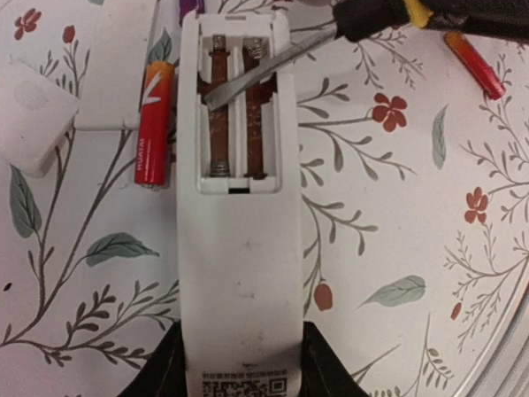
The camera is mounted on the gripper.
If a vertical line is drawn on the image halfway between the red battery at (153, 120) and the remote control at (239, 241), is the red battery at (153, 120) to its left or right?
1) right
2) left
2
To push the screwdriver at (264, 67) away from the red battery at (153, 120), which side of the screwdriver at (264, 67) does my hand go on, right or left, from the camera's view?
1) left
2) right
1
